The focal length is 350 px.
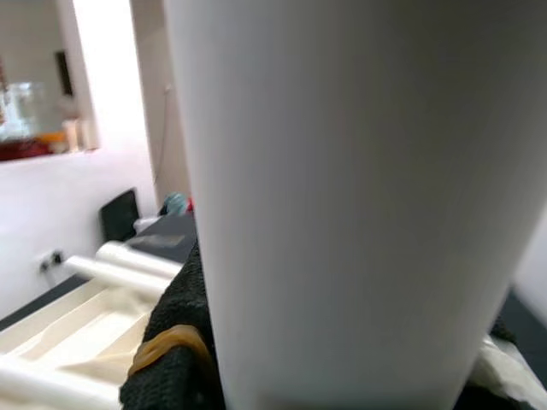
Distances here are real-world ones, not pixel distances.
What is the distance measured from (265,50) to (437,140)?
0.024m

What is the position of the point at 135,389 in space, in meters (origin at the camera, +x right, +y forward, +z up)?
(-0.026, 0.064, -0.036)

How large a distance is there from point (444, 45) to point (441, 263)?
0.096 ft

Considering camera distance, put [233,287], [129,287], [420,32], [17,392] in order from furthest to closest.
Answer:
[129,287] → [17,392] → [233,287] → [420,32]

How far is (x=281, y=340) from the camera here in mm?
58

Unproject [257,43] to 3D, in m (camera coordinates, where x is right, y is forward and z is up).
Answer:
(-0.002, 0.042, 0.019)

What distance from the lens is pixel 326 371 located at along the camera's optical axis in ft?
0.194

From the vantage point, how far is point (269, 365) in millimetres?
62

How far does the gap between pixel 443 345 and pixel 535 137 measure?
0.118 ft

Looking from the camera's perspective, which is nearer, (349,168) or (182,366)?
(349,168)

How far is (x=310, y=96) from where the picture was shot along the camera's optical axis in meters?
0.042

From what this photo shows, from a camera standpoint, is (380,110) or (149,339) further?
(149,339)

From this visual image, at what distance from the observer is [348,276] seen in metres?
0.051

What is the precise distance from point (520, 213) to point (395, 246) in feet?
0.063

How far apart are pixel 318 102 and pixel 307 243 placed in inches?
0.79

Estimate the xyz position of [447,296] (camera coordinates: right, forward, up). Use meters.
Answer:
(0.027, 0.053, -0.015)

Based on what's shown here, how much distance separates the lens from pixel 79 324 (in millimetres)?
503

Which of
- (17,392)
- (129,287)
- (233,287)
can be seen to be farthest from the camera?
(129,287)

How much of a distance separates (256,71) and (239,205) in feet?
0.063

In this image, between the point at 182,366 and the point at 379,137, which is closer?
the point at 379,137

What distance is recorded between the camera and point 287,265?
52 mm

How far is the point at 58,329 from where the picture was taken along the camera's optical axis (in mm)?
490

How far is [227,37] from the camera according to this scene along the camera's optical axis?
43 millimetres
